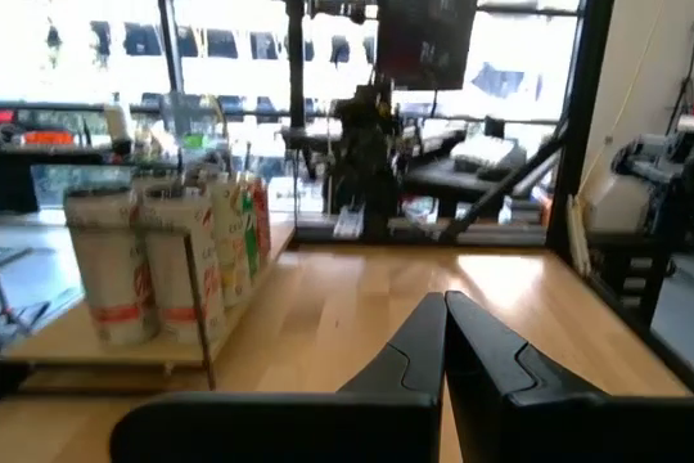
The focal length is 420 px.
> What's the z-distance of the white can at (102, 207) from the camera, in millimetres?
359 millimetres
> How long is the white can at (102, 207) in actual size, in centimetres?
15.2 centimetres
